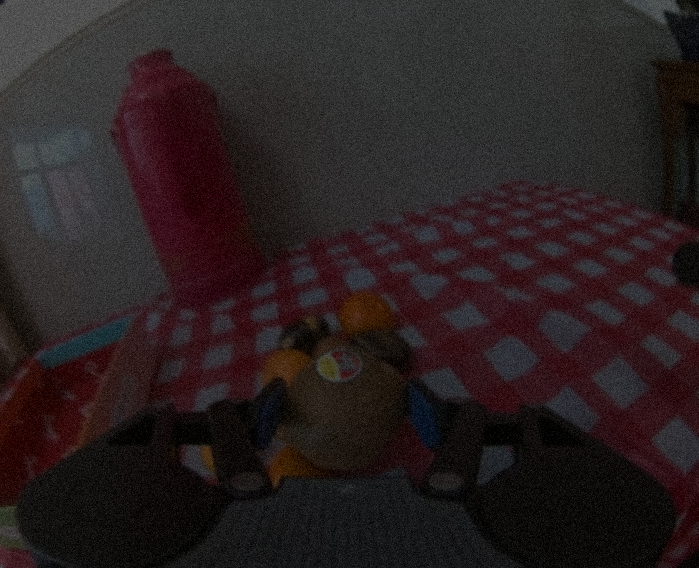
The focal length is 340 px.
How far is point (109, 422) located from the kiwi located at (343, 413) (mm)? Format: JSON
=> {"value_mm": 182}
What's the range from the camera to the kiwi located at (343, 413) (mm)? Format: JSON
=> {"value_mm": 117}
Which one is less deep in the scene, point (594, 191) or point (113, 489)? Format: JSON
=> {"value": "point (113, 489)"}
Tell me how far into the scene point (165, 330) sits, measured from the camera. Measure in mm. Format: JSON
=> {"value_mm": 373}
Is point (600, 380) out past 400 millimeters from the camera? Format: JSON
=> {"value": false}
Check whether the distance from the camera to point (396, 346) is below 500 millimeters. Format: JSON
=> {"value": true}
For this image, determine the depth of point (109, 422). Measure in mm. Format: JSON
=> {"value_mm": 176}
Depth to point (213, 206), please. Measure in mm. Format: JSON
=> {"value_mm": 383}
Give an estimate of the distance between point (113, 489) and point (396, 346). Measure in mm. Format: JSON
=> {"value_mm": 186}
